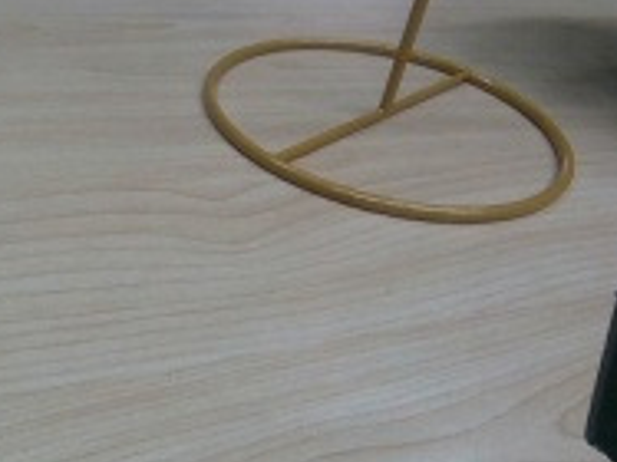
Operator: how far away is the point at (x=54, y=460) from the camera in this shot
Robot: Roughly 15 cm from the viewpoint.
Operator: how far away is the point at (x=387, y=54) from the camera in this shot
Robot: Roughly 39 cm from the viewpoint.
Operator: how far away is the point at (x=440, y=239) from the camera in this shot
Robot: Roughly 26 cm from the viewpoint.
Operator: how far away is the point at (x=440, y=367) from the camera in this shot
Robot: Roughly 20 cm from the viewpoint.
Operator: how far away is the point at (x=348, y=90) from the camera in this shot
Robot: Roughly 35 cm from the viewpoint.
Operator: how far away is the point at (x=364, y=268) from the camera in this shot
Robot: Roughly 23 cm from the viewpoint.
